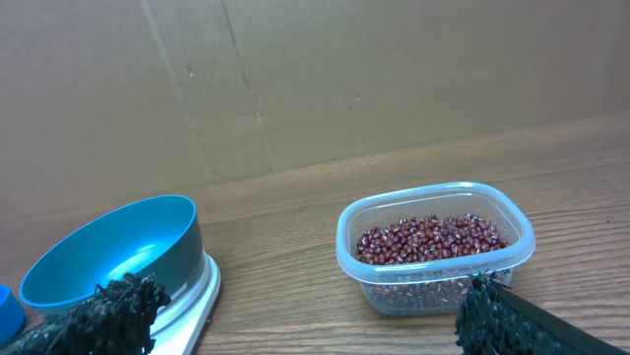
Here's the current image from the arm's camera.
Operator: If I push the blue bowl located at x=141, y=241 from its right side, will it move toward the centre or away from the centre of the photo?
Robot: away from the centre
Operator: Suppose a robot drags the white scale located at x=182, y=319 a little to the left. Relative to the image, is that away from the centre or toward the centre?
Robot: away from the centre
